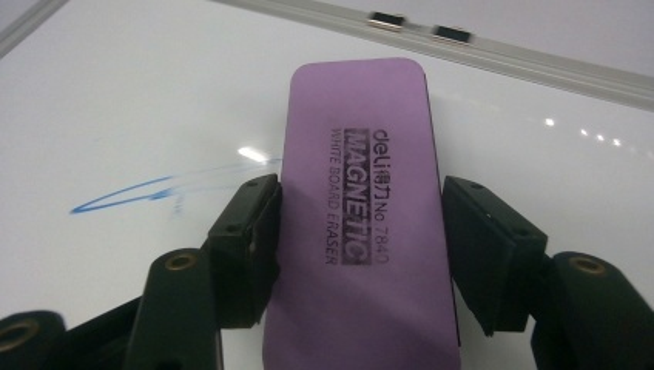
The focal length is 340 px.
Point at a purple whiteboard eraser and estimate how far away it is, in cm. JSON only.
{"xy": [360, 316], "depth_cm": 7.7}
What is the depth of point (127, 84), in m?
0.18
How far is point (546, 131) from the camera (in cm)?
13.7
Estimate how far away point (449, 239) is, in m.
0.09
